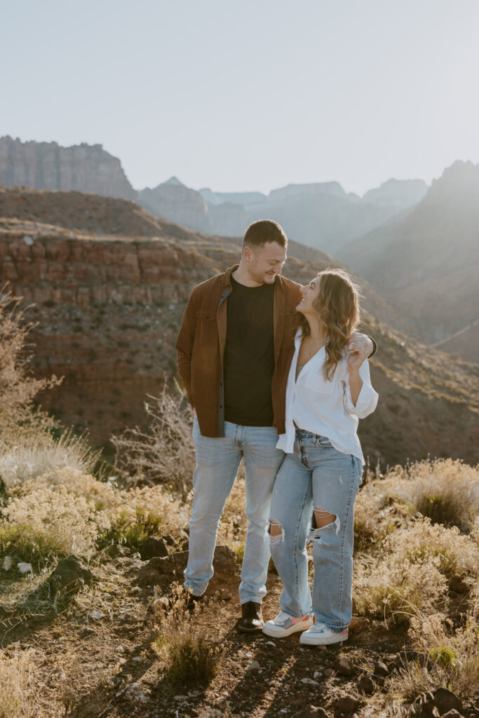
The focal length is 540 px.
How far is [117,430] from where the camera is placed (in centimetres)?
2334

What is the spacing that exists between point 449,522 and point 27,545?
375cm

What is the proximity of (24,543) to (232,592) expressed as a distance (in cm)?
150

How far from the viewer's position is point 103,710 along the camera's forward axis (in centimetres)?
230

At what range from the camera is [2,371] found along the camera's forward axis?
7.54 metres

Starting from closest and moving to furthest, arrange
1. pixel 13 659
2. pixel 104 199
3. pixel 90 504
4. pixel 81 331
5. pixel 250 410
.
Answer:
pixel 13 659 < pixel 250 410 < pixel 90 504 < pixel 81 331 < pixel 104 199

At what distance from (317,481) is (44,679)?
5.33 ft

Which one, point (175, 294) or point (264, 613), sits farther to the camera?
point (175, 294)

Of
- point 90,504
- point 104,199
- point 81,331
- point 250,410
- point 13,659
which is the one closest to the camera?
point 13,659

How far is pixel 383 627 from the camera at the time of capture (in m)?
3.09

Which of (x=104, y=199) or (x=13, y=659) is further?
(x=104, y=199)

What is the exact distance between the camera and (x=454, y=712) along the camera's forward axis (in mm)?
2074

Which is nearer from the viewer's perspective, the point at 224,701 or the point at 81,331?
the point at 224,701

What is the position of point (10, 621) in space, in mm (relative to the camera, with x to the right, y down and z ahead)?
(-1282, 1473, 3000)

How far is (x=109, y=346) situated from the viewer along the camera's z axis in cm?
2612

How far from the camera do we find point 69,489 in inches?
191

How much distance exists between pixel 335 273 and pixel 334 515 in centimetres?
129

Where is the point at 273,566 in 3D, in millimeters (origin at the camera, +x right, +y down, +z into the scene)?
(258, 1564, 4023)

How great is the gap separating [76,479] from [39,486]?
0.32 meters

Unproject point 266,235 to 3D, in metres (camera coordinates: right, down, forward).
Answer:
(0.15, -0.69, 3.02)

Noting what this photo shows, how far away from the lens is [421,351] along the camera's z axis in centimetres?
4066

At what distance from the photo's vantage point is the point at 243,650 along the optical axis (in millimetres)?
2846

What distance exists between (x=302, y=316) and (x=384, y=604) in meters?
1.77
